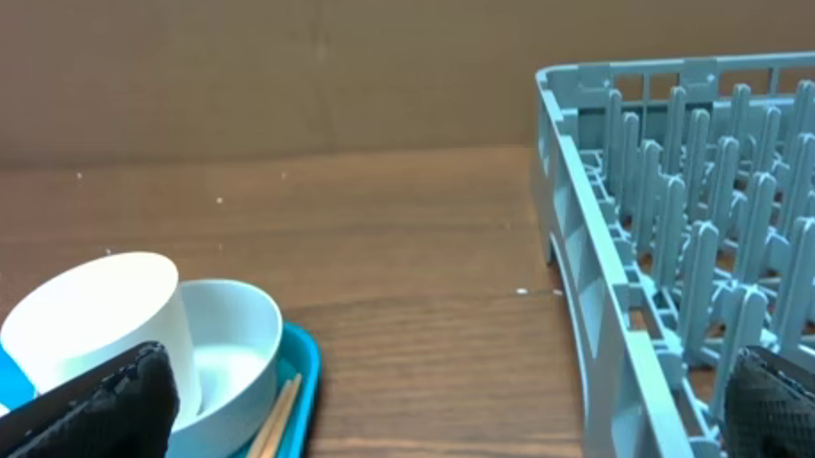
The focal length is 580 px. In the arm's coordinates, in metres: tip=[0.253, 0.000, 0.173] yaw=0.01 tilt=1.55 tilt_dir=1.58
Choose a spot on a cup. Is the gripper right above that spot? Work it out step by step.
Cup: at (106, 307)
Where the gripper would land: below the image
Error right in the image ~ -0.169 m
Error up in the image ~ 0.143 m
Image right, in the arm's axes = (cos(yaw), sin(yaw)) = (cos(0.01), sin(0.01)) = (1.000, 0.010)
Image up, in the arm's axes = (-sin(yaw), cos(yaw)) = (-0.010, 1.000)
Move = error right * image right + error up * image up = -0.169 * (1.000, 0.010) + 0.143 * (-0.010, 1.000) = (-0.170, 0.141) m
Target = tip + move = (0.253, 0.000) + (-0.170, 0.141) = (0.083, 0.141) m
Distance to move = sqrt((-0.170)**2 + 0.141**2) = 0.221 m
Lined up (within 0.02 m)? 0.221 >= 0.02, so no
